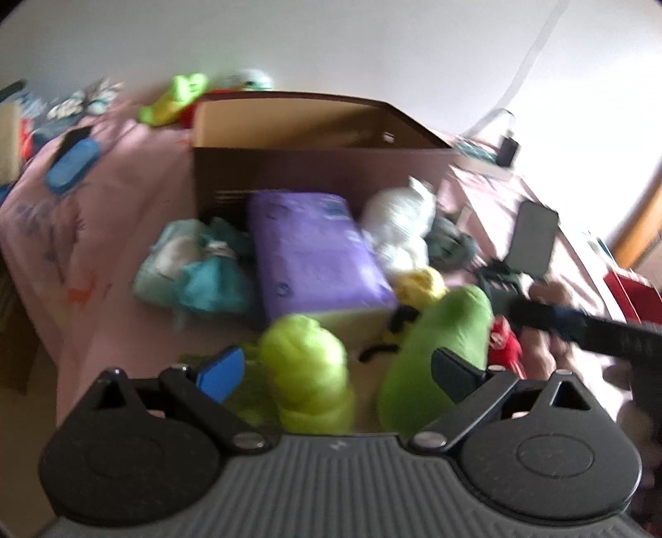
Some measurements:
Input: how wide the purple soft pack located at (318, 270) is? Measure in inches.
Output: 3.4 in
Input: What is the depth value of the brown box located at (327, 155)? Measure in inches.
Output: The camera is 10.9 in from the brown box located at (327, 155).
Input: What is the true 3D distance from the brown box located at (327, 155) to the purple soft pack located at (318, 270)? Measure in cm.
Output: 12.7 cm
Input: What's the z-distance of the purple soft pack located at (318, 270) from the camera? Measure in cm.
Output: Looks like 21.3 cm.
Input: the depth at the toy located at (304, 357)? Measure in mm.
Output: It's about 178 mm away.
